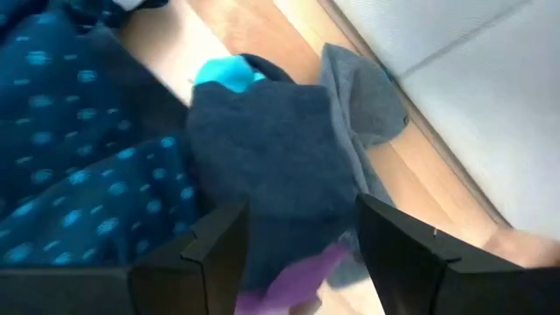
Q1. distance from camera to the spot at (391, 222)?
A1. about 77 mm

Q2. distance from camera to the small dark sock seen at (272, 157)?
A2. about 142 mm

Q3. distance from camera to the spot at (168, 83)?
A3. about 181 mm

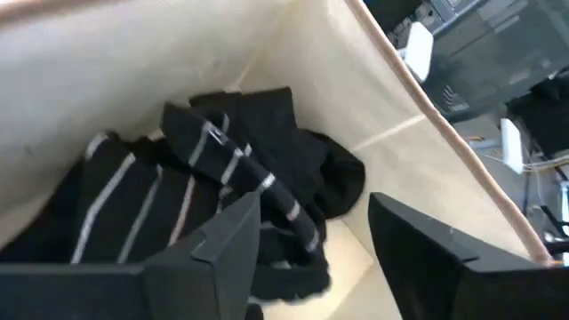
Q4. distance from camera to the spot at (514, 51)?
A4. about 1364 mm

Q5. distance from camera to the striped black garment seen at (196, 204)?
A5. about 166 mm

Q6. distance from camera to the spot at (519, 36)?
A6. about 1334 mm

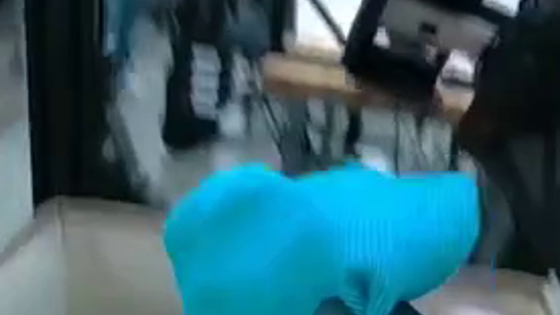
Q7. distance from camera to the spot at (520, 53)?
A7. about 187 mm

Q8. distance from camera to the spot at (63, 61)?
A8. about 358 mm

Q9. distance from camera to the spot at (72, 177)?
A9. about 378 mm

